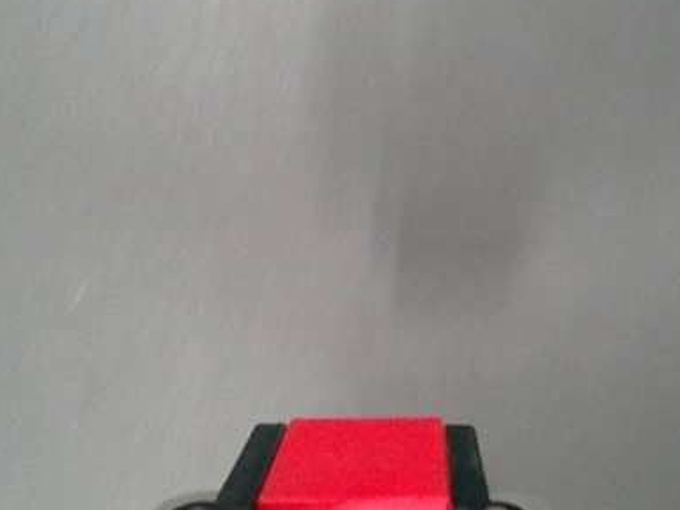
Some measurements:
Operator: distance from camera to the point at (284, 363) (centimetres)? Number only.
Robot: 24.1
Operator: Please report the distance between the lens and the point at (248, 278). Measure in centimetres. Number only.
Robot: 23.8
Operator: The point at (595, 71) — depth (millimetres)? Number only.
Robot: 224
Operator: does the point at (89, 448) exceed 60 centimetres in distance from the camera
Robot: no
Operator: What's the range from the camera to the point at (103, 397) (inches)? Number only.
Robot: 9.7
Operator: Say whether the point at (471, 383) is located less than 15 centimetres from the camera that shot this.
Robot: no
